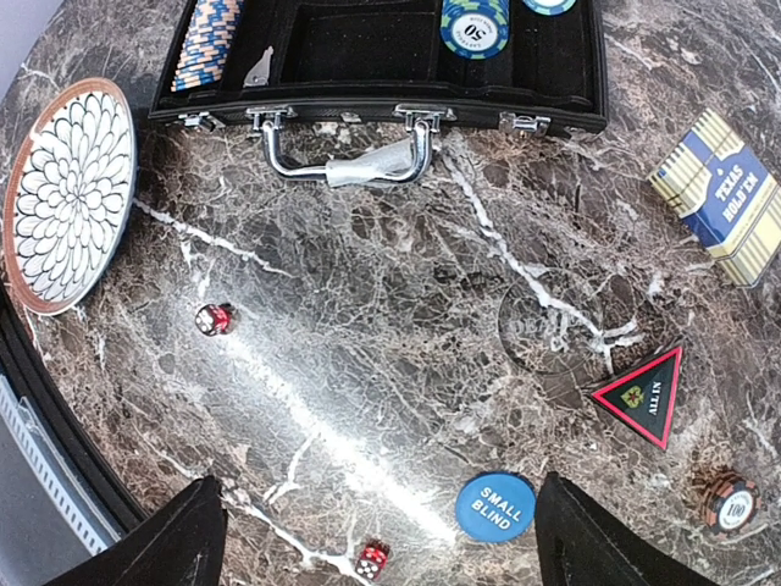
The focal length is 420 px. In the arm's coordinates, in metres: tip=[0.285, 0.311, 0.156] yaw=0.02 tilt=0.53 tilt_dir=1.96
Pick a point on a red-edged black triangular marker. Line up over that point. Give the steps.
Red-edged black triangular marker: pixel (641, 397)
Where the gripper would land: (434, 396)
Gap right in the picture: about 0.120 m
Gap up in the picture: about -0.001 m
Picture right, in the arm's axes = (cos(yaw), sin(yaw)) = (cos(0.02), sin(0.02)) = (1.000, 0.020)
Picture up, in the arm's axes = (-sin(yaw), cos(yaw)) = (-0.020, 1.000)
Move = gap right * picture right + gap up * picture up = 0.120 * (1.000, 0.020) + (-0.001) * (-0.020, 1.000) = (0.120, 0.001) m
Target = tip + move = (0.285, 0.311) + (0.120, 0.001) = (0.405, 0.312) m
Distance to move = sqrt(0.120^2 + 0.001^2) = 0.120 m
Lined up already (within 0.02 m)? 0.120 >= 0.02, so no
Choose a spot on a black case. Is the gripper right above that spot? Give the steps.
Black case: pixel (354, 60)
Where the gripper would land: (434, 396)
Gap right in the picture: about -0.045 m
Gap up in the picture: about 0.211 m
Picture right, in the arm's axes = (cos(yaw), sin(yaw)) = (cos(0.02), sin(0.02)) = (1.000, 0.020)
Picture up, in the arm's axes = (-sin(yaw), cos(yaw)) = (-0.020, 1.000)
Move = gap right * picture right + gap up * picture up = -0.045 * (1.000, 0.020) + 0.211 * (-0.020, 1.000) = (-0.049, 0.210) m
Target = tip + move = (0.285, 0.311) + (-0.049, 0.210) = (0.236, 0.521) m
Distance to move = sqrt((-0.049)^2 + 0.210^2) = 0.216 m
Lined up (within 0.02 m)? 0.216 >= 0.02, so no
